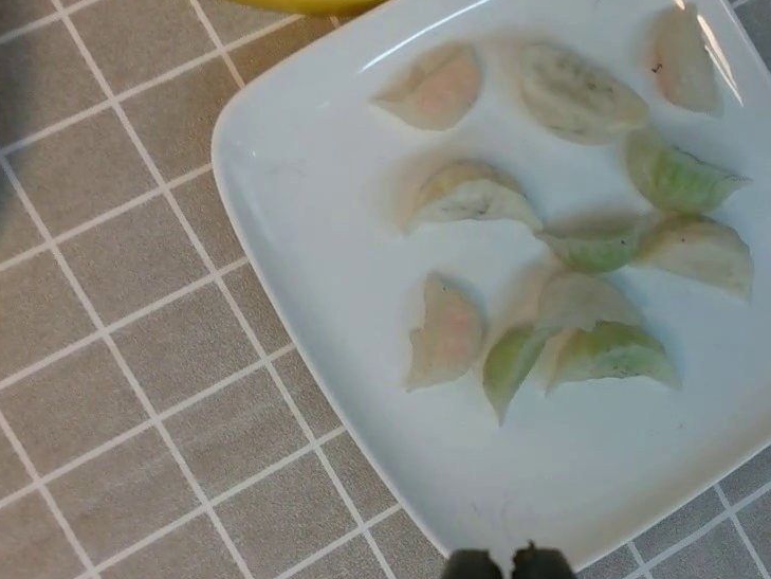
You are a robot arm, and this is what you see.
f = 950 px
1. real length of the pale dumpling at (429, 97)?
1.6 inches
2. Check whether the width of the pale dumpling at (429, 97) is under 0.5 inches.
No
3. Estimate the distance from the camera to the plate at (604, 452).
15.6 inches
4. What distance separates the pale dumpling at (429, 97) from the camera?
15.3 inches
